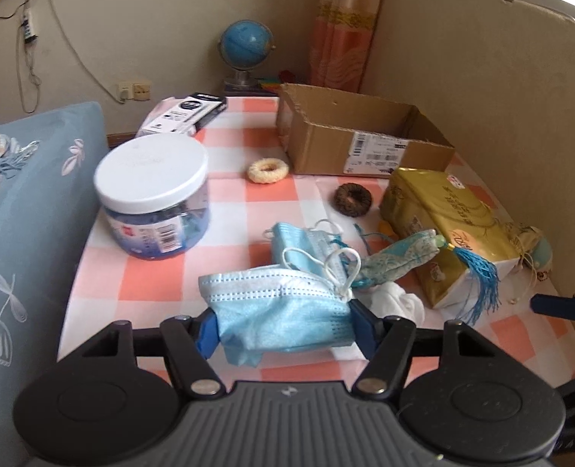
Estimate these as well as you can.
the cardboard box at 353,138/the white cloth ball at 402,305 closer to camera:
white cloth ball
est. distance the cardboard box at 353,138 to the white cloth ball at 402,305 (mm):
189
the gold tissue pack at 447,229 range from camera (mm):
207
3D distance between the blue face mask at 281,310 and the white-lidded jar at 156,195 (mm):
123
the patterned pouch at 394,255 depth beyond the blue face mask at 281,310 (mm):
82
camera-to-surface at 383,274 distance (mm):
205
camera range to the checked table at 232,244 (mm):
247
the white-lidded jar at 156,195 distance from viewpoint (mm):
180
